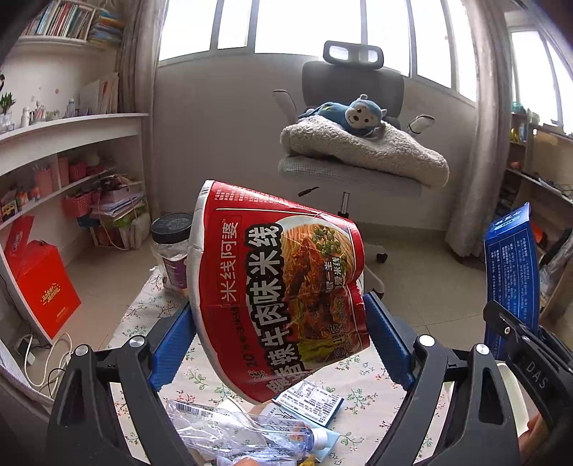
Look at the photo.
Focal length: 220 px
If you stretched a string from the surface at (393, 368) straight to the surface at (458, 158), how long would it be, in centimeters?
In the real scene, the surface at (393, 368) and the surface at (458, 158) are separated by 165.5 centimeters, point to point.
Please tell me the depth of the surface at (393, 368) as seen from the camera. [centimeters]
The surface at (393, 368) is at a depth of 7.1 centimeters.
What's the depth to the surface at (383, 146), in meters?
The depth of the surface at (383, 146) is 0.567 meters.
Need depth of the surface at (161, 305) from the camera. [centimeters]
The surface at (161, 305) is at a depth of 40.1 centimeters.
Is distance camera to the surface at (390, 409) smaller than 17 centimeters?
No.
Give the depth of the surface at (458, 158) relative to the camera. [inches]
The surface at (458, 158) lies at roughly 42.7 inches from the camera.
